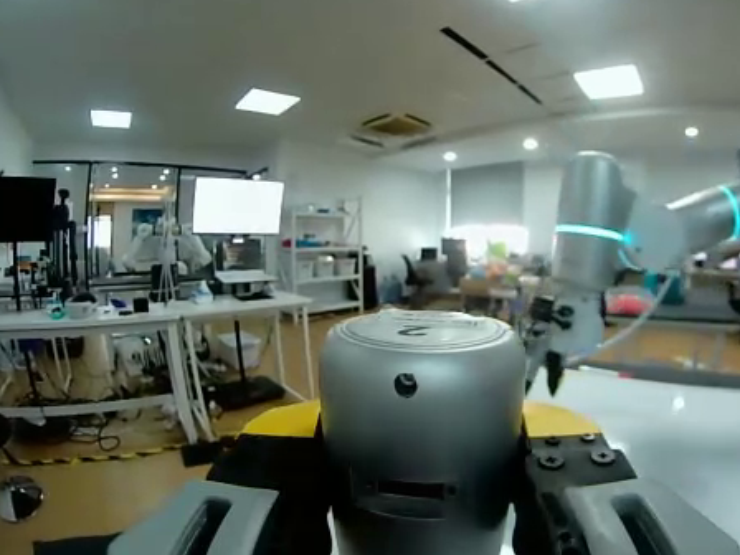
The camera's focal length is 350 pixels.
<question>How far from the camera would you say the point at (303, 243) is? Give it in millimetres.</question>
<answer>Approximately 4653 millimetres.</answer>
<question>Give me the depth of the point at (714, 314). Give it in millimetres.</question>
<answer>Approximately 1020 millimetres.</answer>
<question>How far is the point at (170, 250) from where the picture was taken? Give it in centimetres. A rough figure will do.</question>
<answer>Approximately 252 centimetres.</answer>
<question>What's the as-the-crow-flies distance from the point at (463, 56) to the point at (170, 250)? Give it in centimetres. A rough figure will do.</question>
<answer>Approximately 287 centimetres.</answer>
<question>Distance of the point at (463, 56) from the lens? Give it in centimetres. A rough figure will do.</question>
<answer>Approximately 242 centimetres.</answer>
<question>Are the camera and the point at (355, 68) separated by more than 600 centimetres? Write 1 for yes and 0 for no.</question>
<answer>0</answer>
